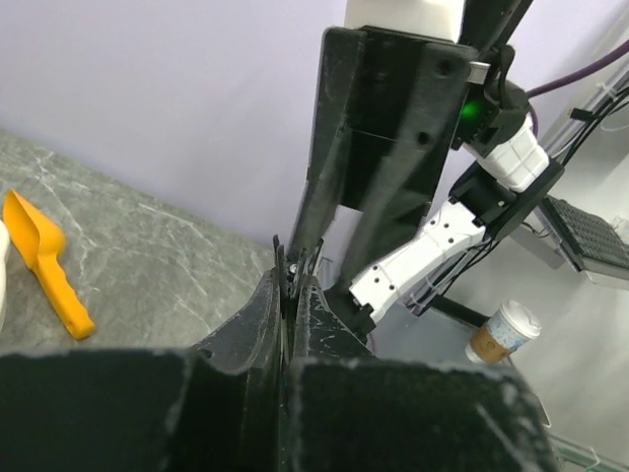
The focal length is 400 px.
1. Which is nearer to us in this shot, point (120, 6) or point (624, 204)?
Point (120, 6)
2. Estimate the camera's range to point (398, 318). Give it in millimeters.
About 837 mm
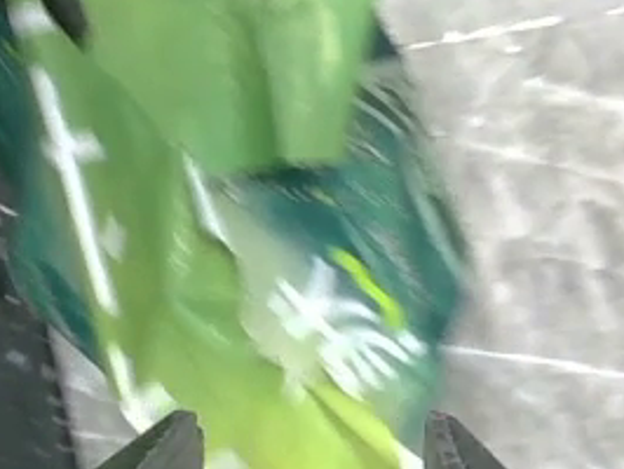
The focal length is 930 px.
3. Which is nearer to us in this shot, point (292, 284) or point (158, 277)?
Point (158, 277)
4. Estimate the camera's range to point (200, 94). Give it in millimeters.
About 216 mm
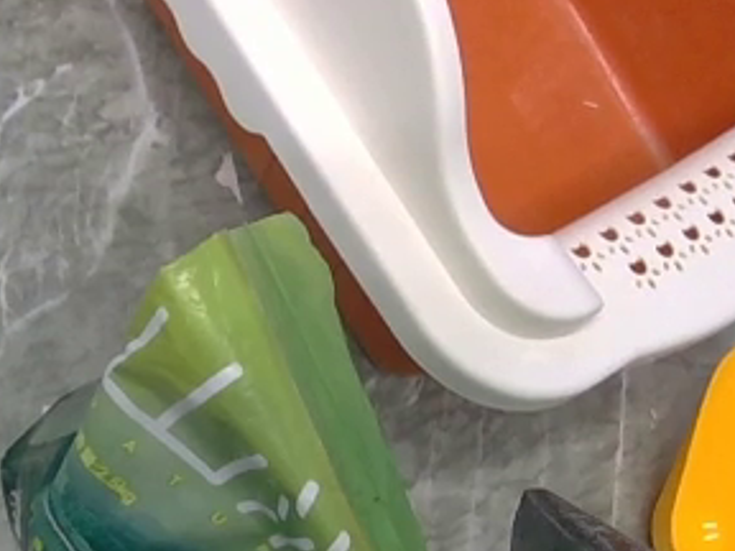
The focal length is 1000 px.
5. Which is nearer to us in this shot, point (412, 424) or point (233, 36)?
Point (233, 36)
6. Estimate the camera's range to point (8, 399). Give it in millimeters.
About 378 mm
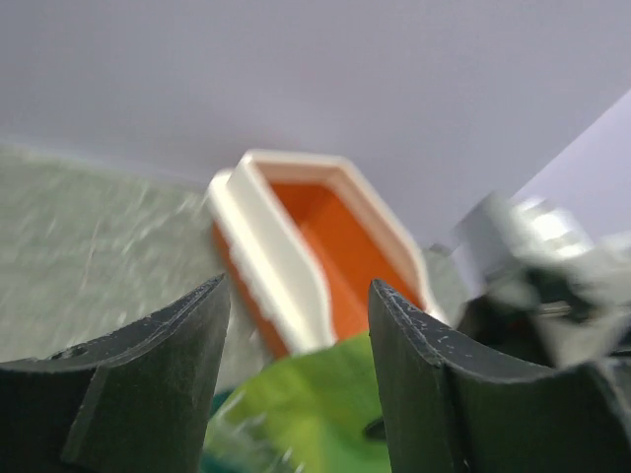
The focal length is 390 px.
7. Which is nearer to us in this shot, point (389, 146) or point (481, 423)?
Point (481, 423)
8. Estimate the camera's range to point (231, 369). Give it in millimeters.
About 503 mm
